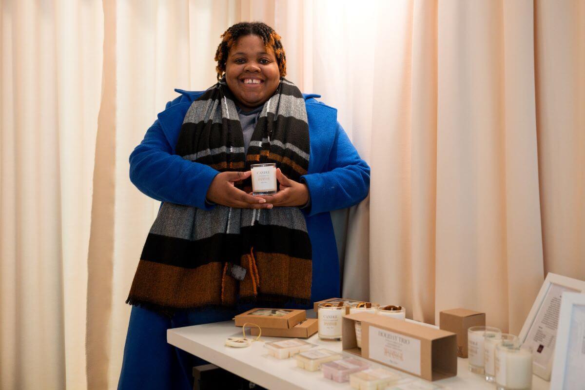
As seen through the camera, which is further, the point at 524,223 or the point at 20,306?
the point at 20,306

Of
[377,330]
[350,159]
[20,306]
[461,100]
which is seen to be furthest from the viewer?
[20,306]

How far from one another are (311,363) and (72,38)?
5.81 feet

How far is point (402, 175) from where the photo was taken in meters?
1.58

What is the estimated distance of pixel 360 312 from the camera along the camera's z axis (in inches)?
45.4

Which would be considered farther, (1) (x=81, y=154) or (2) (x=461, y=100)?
(1) (x=81, y=154)

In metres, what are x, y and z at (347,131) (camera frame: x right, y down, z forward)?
(0.20, -0.23, 1.83)

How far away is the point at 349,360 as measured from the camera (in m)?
1.03

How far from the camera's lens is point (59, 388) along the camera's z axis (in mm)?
2109

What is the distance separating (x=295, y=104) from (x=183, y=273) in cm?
66

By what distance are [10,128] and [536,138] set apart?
6.43 feet

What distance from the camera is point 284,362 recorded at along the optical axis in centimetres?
108

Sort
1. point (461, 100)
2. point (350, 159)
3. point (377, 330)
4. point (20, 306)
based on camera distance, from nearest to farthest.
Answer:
point (377, 330) < point (461, 100) < point (350, 159) < point (20, 306)

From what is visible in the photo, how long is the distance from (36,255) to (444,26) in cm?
177

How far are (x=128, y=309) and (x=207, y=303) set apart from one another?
0.85 m

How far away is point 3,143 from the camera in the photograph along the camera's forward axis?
2082 millimetres

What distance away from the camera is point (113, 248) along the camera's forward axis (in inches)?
83.0

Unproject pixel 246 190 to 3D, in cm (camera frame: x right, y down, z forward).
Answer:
(-14, -1, 155)

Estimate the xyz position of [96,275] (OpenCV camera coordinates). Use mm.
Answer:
(-803, 328, 2066)

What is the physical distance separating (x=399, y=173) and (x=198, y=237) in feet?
2.14

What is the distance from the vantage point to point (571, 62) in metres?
1.14

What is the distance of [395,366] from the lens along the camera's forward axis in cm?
101
